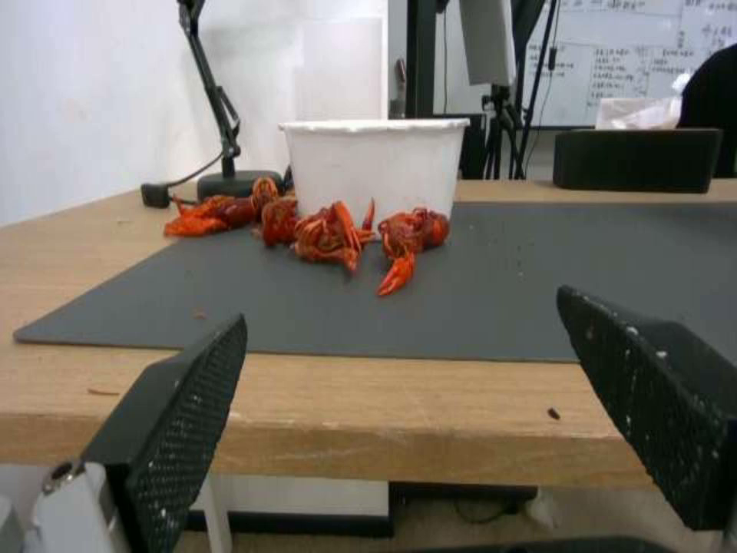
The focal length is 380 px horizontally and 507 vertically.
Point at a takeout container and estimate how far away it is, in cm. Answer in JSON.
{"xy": [398, 162], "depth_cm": 35.8}
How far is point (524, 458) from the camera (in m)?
0.160
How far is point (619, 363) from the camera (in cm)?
8.8
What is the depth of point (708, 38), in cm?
227.5
